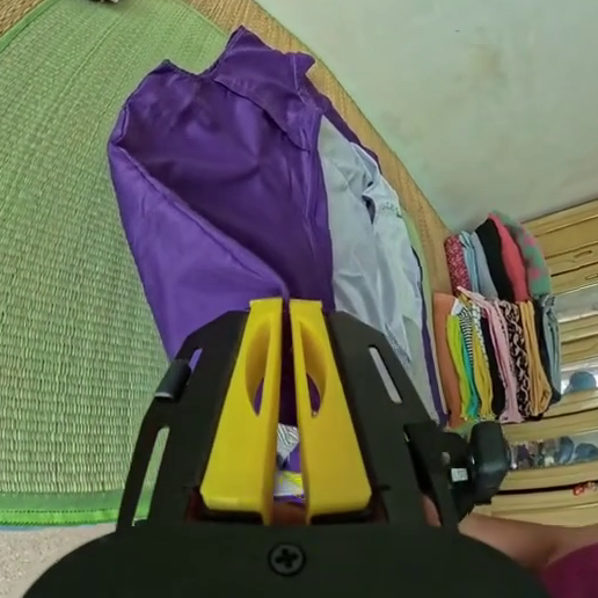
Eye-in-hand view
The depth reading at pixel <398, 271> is 101.5 cm.
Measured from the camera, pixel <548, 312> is 140.0 cm away.
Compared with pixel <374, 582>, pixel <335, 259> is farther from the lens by 69.1 cm.
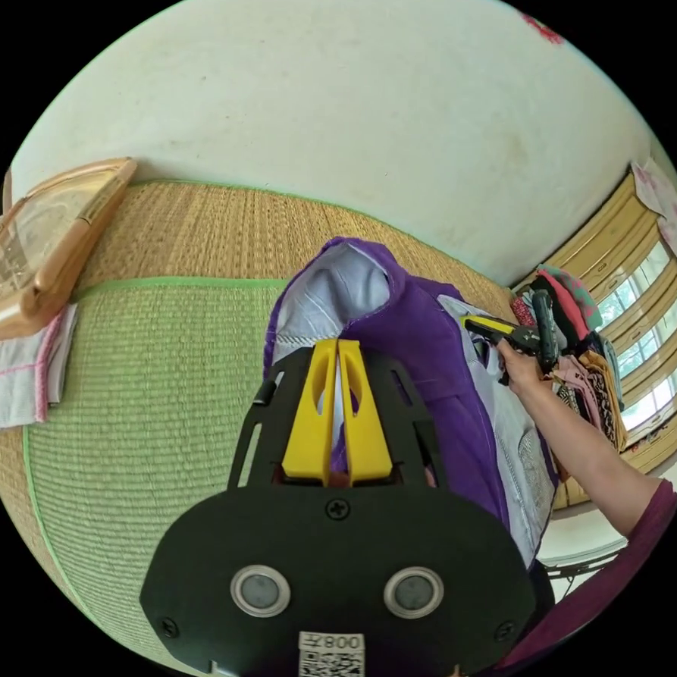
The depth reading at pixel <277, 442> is 6.8 cm.
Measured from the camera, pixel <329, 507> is 4.6 cm away.
